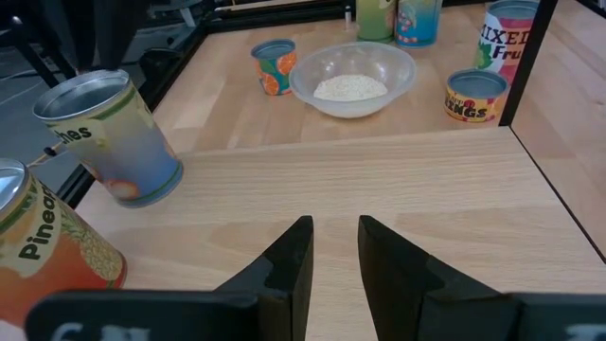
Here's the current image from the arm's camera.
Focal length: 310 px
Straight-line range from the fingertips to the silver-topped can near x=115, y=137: 7.2in.
